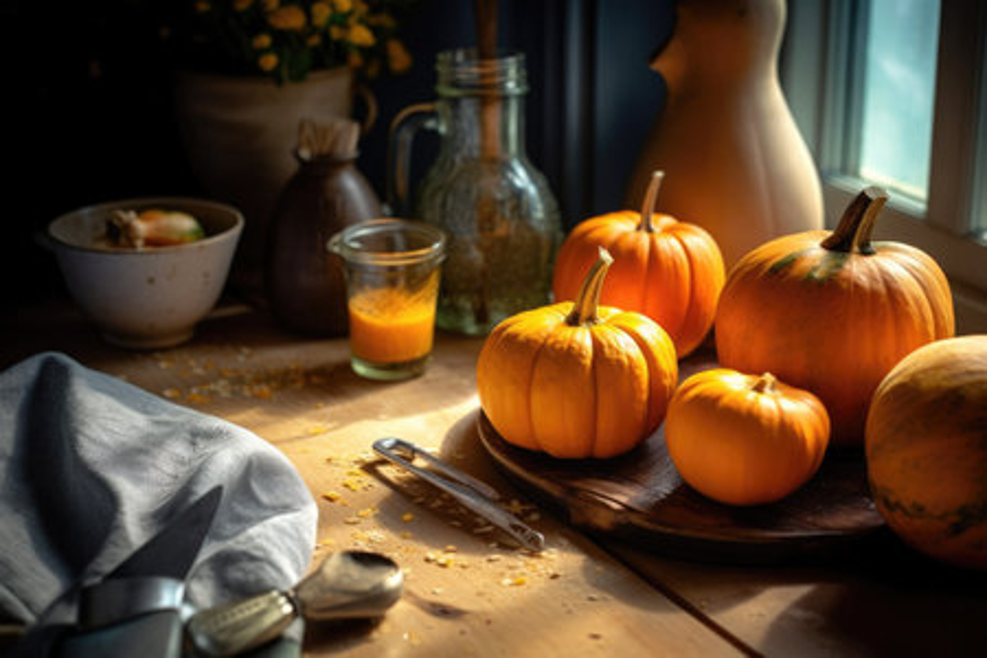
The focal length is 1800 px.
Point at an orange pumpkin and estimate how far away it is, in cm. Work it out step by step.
Location: (832, 312)
Endpoints: (718, 345), (946, 281)
Size in pixels = sqrt((946 - 718)**2 + (345 - 281)**2) = 237 px
Physical size ~ 16.6 cm
Distance from the camera = focal length * physical size / size in pixels = 1800 * 16.6 / 237 = 126.1 cm
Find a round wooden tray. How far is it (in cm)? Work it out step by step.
Location: (685, 512)
Endpoints: (501, 468), (878, 529)
Size in pixels = sqrt((878 - 501)**2 + (529 - 468)**2) = 382 px
Physical size ~ 25.6 cm
Distance from the camera = focal length * physical size / size in pixels = 1800 * 25.6 / 382 = 120.6 cm
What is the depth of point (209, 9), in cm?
155.3
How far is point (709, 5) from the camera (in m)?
1.428
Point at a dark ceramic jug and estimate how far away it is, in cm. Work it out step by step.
Location: (312, 229)
Endpoints: (299, 330), (334, 119)
Size in pixels = sqrt((334 - 299)**2 + (330 - 119)**2) = 214 px
Physical size ~ 18.0 cm
Distance from the camera = focal length * physical size / size in pixels = 1800 * 18.0 / 214 = 151.4 cm
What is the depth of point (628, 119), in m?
1.649
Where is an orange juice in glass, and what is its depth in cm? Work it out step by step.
Location: (391, 295)
Endpoints: (389, 220), (391, 378)
Size in pixels = sqrt((391 - 389)**2 + (378 - 220)**2) = 158 px
Physical size ~ 12.7 cm
Distance from the camera = focal length * physical size / size in pixels = 1800 * 12.7 / 158 = 144.7 cm
